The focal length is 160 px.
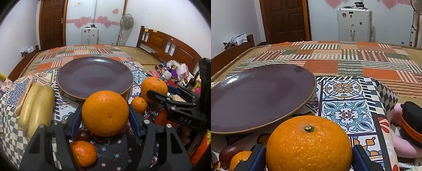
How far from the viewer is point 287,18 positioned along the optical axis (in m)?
2.567

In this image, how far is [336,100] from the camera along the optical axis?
0.740 feet

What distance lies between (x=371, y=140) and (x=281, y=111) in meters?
0.111

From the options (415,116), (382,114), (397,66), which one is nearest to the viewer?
(382,114)

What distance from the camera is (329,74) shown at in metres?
0.734

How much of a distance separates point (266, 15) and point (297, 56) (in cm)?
209.5

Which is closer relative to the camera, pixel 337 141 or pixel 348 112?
pixel 337 141

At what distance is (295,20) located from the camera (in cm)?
256.2

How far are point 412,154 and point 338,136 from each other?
307 mm

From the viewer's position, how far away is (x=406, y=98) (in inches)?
21.10

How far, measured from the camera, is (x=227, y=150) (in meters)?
0.132

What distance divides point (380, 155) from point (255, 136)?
0.141m

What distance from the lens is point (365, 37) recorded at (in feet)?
5.310

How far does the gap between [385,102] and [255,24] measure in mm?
2792

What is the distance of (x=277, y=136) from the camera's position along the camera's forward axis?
9.8cm

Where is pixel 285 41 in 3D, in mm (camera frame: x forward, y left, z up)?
(2775, 549, 824)

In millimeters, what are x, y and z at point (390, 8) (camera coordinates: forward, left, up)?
(1718, -957, 1037)

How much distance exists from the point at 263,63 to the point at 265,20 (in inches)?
81.62

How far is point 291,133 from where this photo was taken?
9.8 centimetres

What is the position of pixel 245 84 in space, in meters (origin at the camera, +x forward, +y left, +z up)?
(0.270, 0.129, 0.005)

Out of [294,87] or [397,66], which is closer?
[294,87]

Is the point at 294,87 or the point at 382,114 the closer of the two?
the point at 382,114

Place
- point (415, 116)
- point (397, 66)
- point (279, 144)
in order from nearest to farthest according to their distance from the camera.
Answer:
point (279, 144) → point (415, 116) → point (397, 66)
